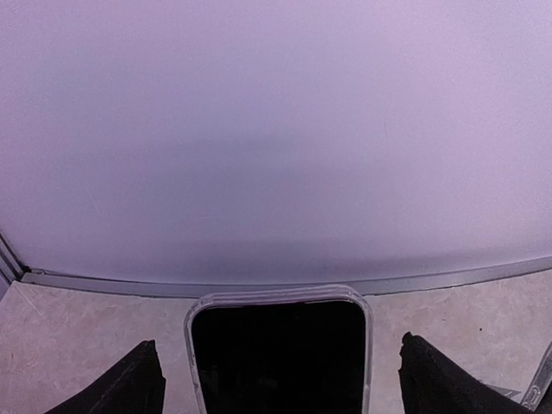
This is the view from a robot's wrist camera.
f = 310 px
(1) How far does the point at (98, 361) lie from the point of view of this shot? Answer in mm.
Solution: 252mm
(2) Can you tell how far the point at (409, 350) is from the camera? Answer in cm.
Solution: 8.7cm
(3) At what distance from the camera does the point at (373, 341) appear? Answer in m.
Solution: 0.265m
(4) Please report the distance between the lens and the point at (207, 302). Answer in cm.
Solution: 11.1cm
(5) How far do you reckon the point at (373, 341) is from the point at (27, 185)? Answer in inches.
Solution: 16.7in
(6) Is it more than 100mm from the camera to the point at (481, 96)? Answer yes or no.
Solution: Yes
